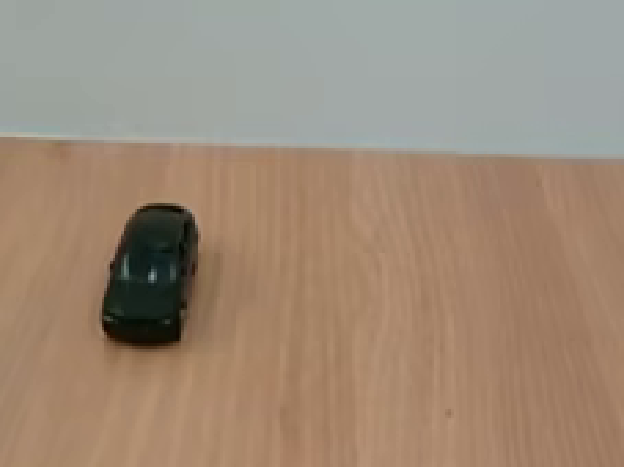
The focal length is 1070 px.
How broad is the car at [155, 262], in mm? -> 29 millimeters
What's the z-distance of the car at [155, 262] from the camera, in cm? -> 37.1 centimeters
